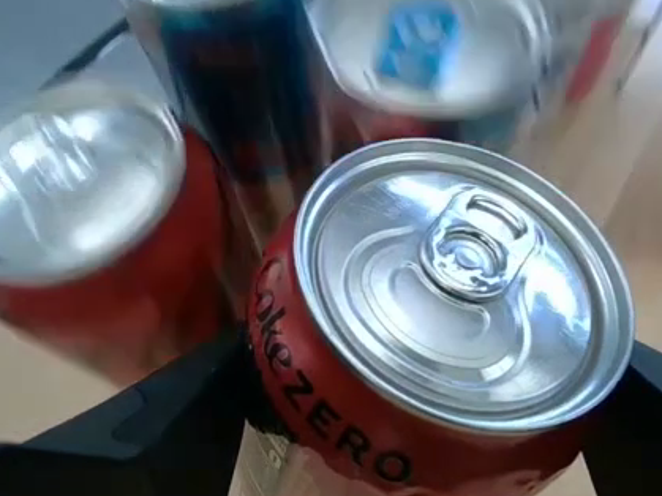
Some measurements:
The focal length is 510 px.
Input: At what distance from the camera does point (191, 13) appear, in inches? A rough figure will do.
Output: Approximately 5 inches.
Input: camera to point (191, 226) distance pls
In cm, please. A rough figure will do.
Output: 12 centimetres.
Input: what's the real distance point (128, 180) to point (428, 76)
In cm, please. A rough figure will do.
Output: Just about 7 centimetres.
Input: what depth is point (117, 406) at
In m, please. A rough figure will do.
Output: Roughly 0.07 metres from the viewpoint.
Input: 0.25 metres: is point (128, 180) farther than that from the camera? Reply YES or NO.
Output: NO
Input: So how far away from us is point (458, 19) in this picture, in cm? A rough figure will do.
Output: That's 11 centimetres.
